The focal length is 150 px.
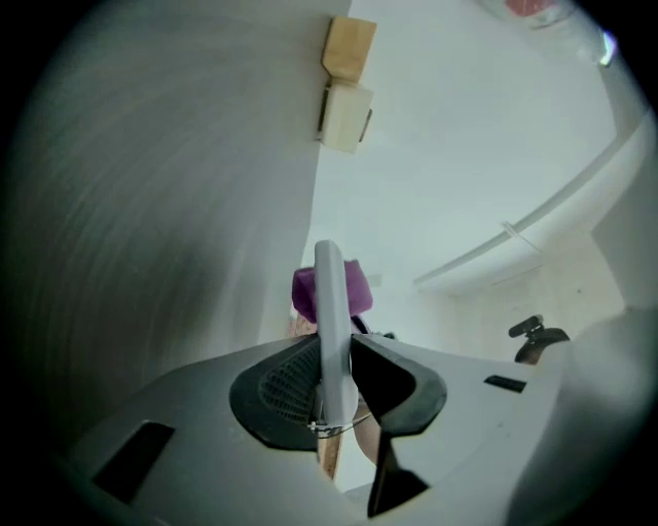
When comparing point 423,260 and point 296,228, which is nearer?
point 296,228

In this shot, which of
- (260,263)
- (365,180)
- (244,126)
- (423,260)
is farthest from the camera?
(423,260)

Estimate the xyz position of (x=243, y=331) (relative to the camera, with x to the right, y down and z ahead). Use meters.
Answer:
(-0.134, 0.106, 0.201)

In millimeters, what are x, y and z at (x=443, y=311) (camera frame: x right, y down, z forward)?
(1654, 773, 1982)

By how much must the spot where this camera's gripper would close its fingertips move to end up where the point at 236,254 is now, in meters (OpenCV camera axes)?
(-0.110, -0.060, 0.040)

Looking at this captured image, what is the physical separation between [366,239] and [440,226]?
0.522 m

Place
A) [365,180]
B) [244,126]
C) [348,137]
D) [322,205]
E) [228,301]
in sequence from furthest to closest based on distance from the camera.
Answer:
[322,205]
[365,180]
[348,137]
[228,301]
[244,126]

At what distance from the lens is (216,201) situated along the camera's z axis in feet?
0.317

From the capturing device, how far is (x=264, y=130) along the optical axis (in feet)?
0.417

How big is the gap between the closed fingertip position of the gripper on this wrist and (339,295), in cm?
2.8

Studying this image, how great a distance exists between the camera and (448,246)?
1045 mm

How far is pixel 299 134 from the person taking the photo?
243 millimetres

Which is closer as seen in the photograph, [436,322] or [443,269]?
[443,269]

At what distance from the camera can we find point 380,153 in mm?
555

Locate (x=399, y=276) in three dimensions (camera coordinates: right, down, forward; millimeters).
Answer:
(778, 194, 1738)

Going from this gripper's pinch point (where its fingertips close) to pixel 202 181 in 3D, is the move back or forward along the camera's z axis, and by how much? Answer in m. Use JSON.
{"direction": "back", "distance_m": 0.034}

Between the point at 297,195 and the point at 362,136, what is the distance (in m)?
0.283

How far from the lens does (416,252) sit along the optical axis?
119.6cm

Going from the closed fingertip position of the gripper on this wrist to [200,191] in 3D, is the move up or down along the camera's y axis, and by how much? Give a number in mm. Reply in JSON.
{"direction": "up", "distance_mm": 98}

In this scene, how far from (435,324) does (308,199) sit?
2.305 metres

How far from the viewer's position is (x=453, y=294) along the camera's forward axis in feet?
6.306

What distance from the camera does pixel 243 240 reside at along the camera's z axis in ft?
0.520

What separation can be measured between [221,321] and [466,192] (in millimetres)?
1018

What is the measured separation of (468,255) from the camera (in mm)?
1110

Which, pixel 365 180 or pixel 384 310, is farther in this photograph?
pixel 384 310

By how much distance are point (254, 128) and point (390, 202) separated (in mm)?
803

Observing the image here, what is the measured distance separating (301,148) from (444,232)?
1042mm
